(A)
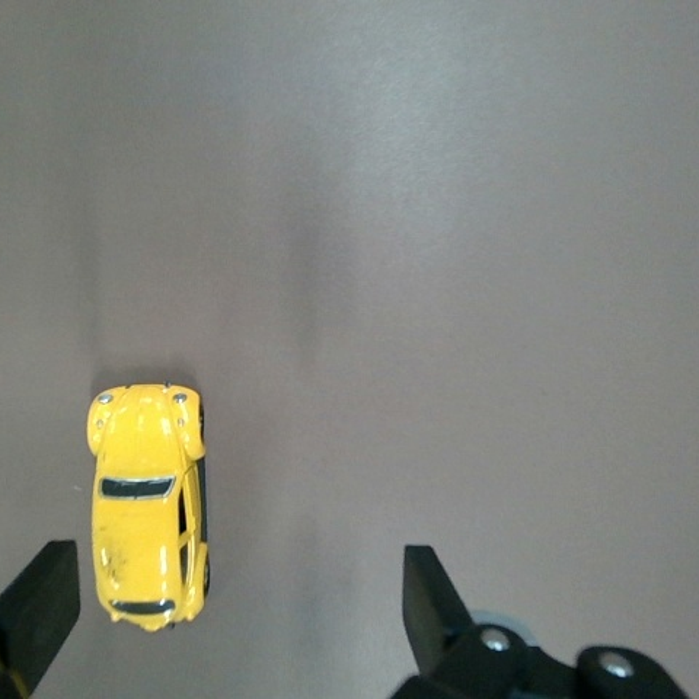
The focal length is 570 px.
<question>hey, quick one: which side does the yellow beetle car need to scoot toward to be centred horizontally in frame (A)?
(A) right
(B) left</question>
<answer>A</answer>
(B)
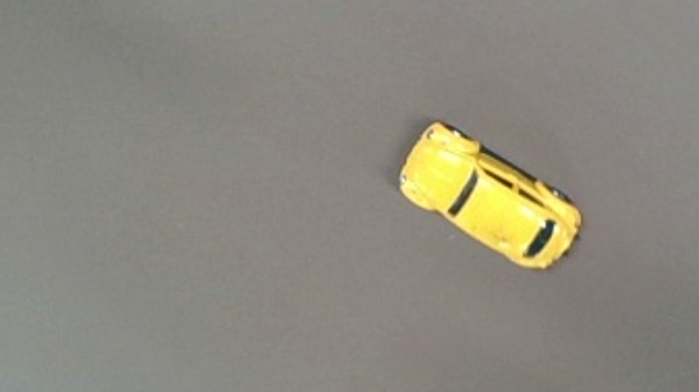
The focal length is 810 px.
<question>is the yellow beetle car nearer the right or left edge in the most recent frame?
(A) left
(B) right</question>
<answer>B</answer>
